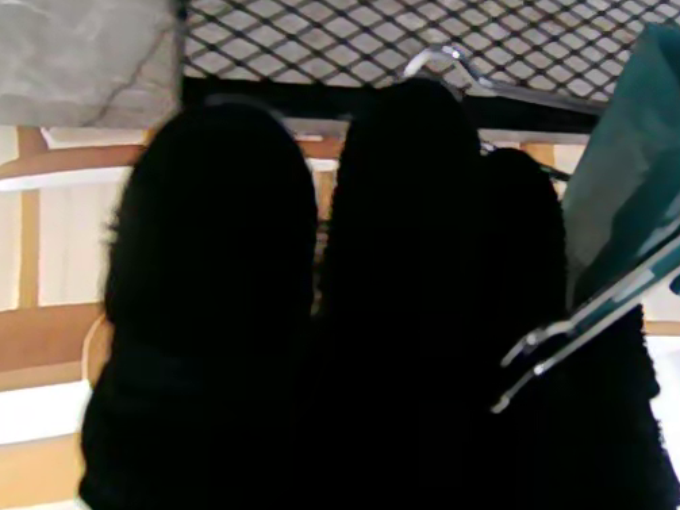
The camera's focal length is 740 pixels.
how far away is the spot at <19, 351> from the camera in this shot approximately 28.8 centimetres
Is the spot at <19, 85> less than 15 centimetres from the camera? no
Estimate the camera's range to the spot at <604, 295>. approximately 9.0 centimetres
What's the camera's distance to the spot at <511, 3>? approximately 25.2 centimetres
